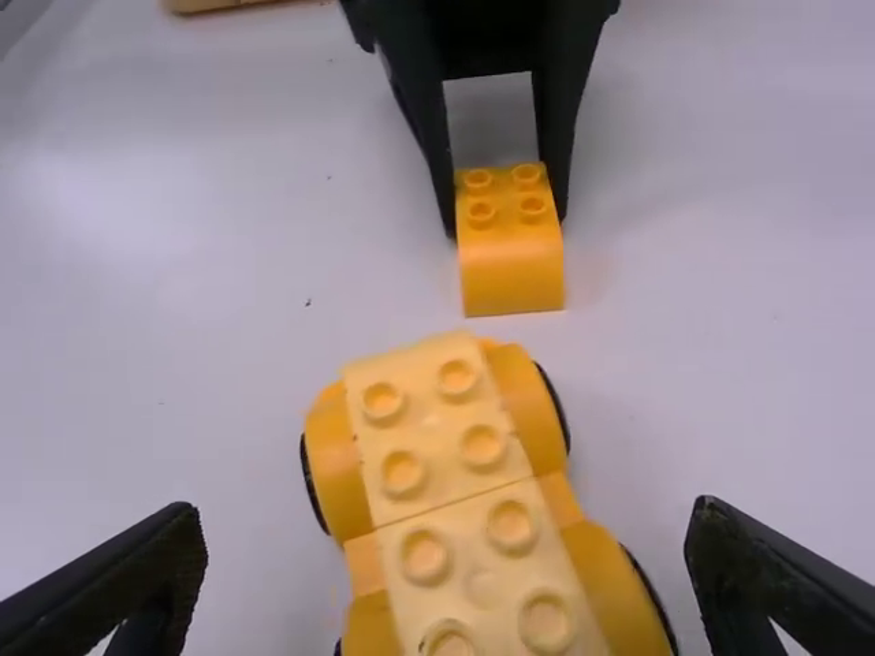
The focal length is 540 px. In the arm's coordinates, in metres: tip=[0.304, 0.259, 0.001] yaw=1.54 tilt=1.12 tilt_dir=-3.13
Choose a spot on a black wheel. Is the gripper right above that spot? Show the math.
Black wheel: at (323, 525)
Spot straight below the gripper: (444, 535)
Offset right in the image ≈ -0.030 m
Offset up in the image ≈ 0.011 m
Image right, in the arm's axes = (cos(yaw), sin(yaw)) = (cos(1.54), sin(1.54)) = (0.031, 1.000)
Image up, in the arm's axes = (-sin(yaw), cos(yaw)) = (-1.000, 0.031)
Move = offset right * image right + offset up * image up = -0.030 * (0.031, 1.000) + 0.011 * (-1.000, 0.031) = (-0.012, -0.030) m
Target = tip + move = (0.304, 0.259) + (-0.012, -0.030) = (0.292, 0.229) m
Length of the move = sqrt((-0.012)^2 + (-0.030)^2) = 0.032 m
Lined up (within 0.02 m)? 0.032 >= 0.02, so no
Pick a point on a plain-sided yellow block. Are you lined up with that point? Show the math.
Plain-sided yellow block: at (509, 233)
Spot straight below the gripper: (444, 535)
Offset right in the image ≈ 0.019 m
Offset up in the image ≈ 0.097 m
Image right, in the arm's axes = (cos(yaw), sin(yaw)) = (cos(1.54), sin(1.54)) = (0.031, 1.000)
Image up, in the arm's axes = (-sin(yaw), cos(yaw)) = (-1.000, 0.031)
Move = offset right * image right + offset up * image up = 0.019 * (0.031, 1.000) + 0.097 * (-1.000, 0.031) = (-0.096, 0.022) m
Target = tip + move = (0.304, 0.259) + (-0.096, 0.022) = (0.208, 0.281) m
Length of the move = sqrt((-0.096)^2 + 0.022^2) = 0.098 m
Lined up (within 0.02 m)? 0.098 >= 0.02, so no
